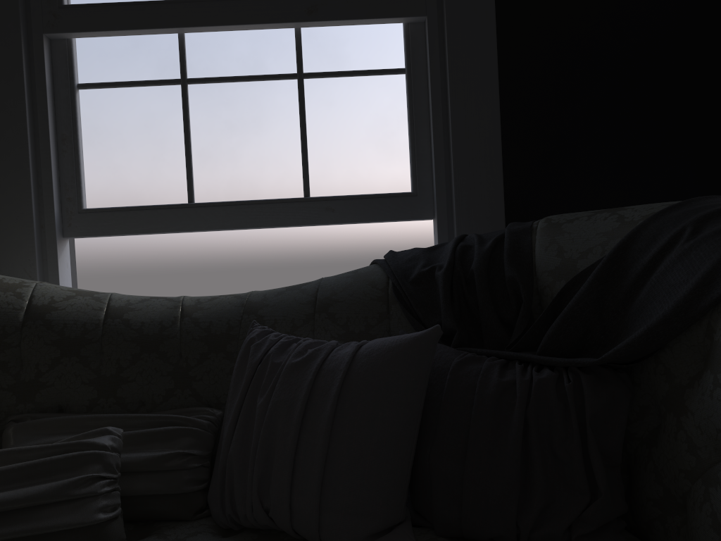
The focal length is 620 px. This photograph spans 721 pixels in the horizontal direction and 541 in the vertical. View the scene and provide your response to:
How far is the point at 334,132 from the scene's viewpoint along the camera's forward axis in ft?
7.60

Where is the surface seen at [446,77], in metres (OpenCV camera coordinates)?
(0.31, -0.74, 2.25)

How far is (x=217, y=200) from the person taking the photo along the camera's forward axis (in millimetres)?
2313

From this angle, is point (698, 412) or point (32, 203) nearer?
point (698, 412)

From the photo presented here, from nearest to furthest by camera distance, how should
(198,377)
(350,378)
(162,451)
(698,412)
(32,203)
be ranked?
1. (698,412)
2. (350,378)
3. (162,451)
4. (198,377)
5. (32,203)

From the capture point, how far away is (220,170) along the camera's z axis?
231 cm

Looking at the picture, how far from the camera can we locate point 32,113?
7.30 feet

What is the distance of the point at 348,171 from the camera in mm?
2320

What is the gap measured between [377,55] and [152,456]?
1.61 m

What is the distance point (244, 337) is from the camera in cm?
170

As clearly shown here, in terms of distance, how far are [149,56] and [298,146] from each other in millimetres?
637

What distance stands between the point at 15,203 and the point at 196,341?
101 cm

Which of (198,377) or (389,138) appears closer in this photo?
(198,377)

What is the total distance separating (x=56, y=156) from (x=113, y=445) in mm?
1330

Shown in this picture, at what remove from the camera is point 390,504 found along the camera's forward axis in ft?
4.15

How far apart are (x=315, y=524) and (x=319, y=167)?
4.64 ft

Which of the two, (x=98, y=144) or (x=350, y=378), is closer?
(x=350, y=378)

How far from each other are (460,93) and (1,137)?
5.31ft

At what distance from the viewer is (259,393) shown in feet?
4.63

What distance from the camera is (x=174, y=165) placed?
2.31m

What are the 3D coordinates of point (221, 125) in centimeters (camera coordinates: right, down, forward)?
(-51, -58, 231)

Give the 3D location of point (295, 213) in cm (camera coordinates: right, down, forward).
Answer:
(-24, -26, 229)

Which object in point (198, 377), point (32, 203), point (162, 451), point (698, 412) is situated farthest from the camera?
point (32, 203)
